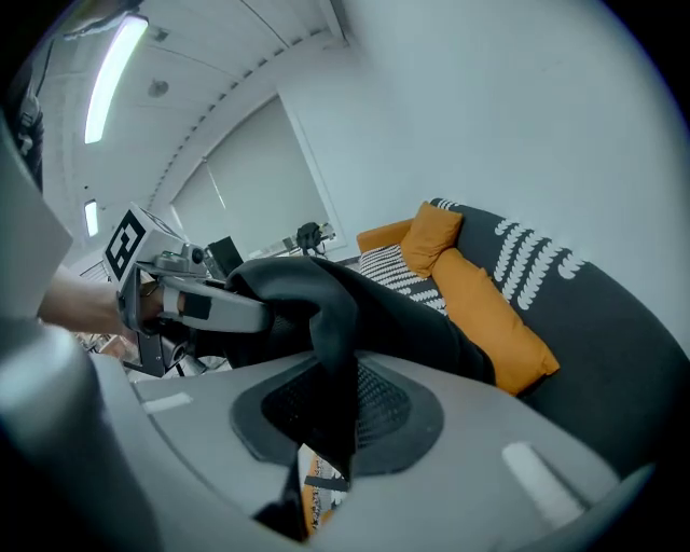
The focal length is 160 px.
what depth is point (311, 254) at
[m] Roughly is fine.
2.2 m
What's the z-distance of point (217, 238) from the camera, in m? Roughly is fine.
2.7 m
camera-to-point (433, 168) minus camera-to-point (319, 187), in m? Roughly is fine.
-0.9 m
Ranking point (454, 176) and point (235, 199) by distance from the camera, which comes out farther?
Point (235, 199)
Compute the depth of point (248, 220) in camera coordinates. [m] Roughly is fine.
2.4 m
